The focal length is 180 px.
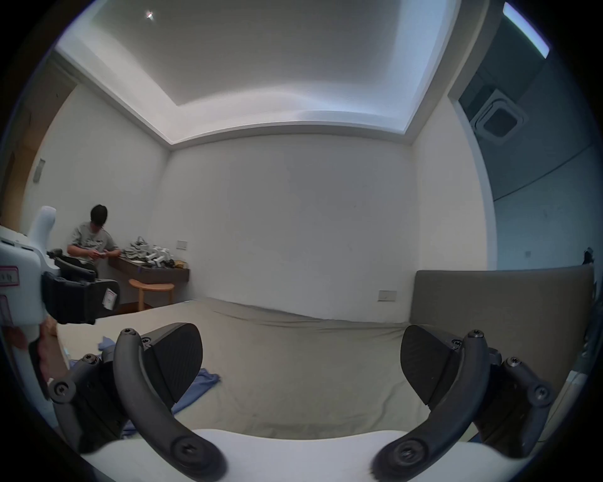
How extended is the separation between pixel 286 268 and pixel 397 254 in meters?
1.01

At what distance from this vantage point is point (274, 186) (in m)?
1.69

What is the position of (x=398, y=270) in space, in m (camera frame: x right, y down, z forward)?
(0.871, 0.264, 1.439)

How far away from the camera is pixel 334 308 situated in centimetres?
146.5

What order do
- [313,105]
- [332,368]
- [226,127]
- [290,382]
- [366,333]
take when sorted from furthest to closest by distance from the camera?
[226,127], [313,105], [366,333], [332,368], [290,382]

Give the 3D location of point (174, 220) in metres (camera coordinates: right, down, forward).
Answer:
(-1.544, -0.254, 1.801)

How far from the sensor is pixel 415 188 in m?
1.51

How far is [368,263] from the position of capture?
4.871 ft

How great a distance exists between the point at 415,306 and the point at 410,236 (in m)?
0.64

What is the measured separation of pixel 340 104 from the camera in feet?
5.12

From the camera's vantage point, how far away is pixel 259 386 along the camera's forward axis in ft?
1.67

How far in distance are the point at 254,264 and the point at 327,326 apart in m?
0.84

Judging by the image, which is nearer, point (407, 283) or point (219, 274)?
point (407, 283)

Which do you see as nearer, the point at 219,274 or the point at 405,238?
the point at 405,238

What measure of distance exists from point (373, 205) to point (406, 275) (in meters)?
0.72

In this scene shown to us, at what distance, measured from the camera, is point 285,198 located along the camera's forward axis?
1656 mm

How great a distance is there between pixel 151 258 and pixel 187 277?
18.21 inches

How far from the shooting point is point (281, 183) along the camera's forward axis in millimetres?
1684

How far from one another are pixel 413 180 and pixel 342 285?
1.28 metres

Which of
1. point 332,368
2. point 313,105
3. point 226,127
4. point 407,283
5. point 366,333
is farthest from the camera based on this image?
point 226,127

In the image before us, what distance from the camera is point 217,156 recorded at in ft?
6.06

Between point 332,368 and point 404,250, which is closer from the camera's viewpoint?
point 332,368

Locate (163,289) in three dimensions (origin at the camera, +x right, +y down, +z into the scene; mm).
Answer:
(-1149, 398, 1154)
